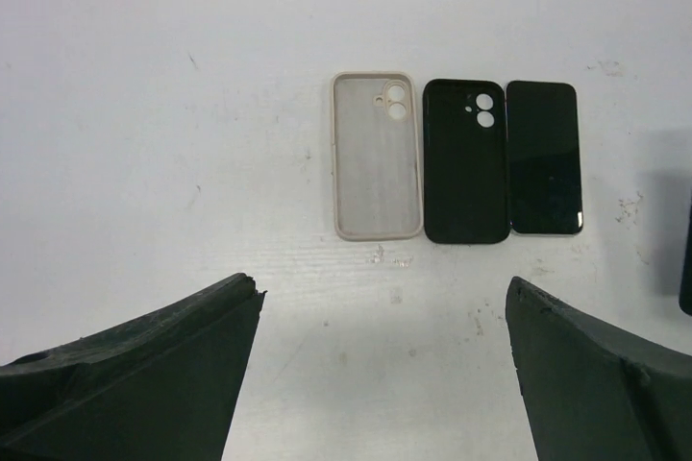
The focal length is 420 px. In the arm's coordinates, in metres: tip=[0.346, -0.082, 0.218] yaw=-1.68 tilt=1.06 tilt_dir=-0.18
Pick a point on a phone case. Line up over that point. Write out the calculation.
Phone case: pixel (376, 153)
Spot straight below the gripper: (358, 297)
Gap right in the image ≈ 0.013 m
Gap up in the image ≈ 0.127 m
Image right, in the arm's axes = (cos(yaw), sin(yaw)) = (cos(-1.68), sin(-1.68)) = (-0.109, -0.994)
Image up, in the arm's axes = (-sin(yaw), cos(yaw)) = (0.994, -0.109)
Move = gap right × image right + gap up × image up = 0.013 × (-0.109, -0.994) + 0.127 × (0.994, -0.109) = (0.125, -0.027) m
New position = tip + move = (0.346, -0.082) + (0.125, -0.027) = (0.471, -0.109) m
Length of the move = √(0.125² + (-0.027)²) = 0.128 m
Already lined up (within 0.02 m)? 0.128 ≥ 0.02, so no
